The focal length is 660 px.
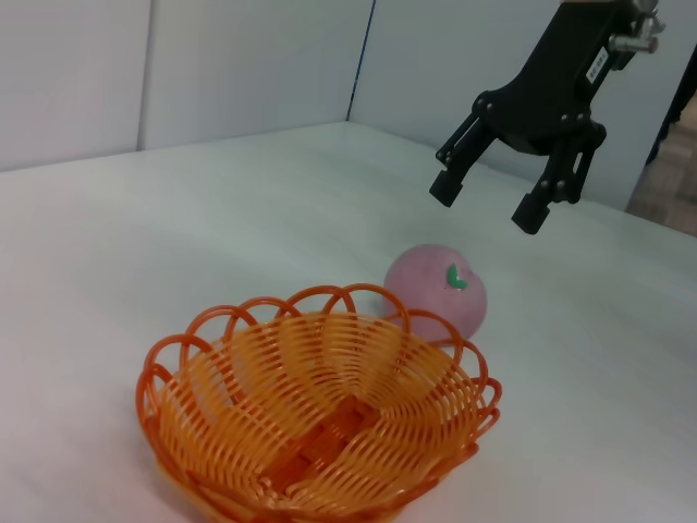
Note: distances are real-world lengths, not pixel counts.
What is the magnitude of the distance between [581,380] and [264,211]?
270mm

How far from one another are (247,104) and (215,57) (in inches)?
3.08

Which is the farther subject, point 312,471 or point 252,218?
point 252,218

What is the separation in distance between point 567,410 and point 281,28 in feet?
1.571

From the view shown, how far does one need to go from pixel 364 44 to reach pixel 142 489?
70.6 cm

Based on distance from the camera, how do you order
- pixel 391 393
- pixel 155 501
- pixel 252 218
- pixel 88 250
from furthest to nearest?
pixel 252 218 > pixel 88 250 > pixel 391 393 > pixel 155 501

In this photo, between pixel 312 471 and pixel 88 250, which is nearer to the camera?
pixel 312 471

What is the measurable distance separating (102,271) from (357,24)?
20.69 inches

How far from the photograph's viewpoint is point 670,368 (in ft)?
1.468

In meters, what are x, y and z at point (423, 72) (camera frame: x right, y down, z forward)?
(0.102, -0.240, 0.834)

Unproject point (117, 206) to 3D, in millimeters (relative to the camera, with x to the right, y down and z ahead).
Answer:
(-161, -42, 481)

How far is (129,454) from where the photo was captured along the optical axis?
10.70 inches

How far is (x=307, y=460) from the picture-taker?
274 mm

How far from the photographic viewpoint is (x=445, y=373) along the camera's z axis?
12.33 inches

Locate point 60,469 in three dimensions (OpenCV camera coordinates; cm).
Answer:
(-10.8, 7.9, 25.8)

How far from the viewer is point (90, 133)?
1.726 ft

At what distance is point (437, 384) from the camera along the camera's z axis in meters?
0.311

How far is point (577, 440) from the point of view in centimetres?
34.9

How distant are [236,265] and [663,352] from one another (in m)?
0.302

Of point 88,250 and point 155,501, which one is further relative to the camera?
point 88,250

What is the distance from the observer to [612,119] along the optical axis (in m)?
0.761

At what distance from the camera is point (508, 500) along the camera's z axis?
11.66 inches

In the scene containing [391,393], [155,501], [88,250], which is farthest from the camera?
[88,250]
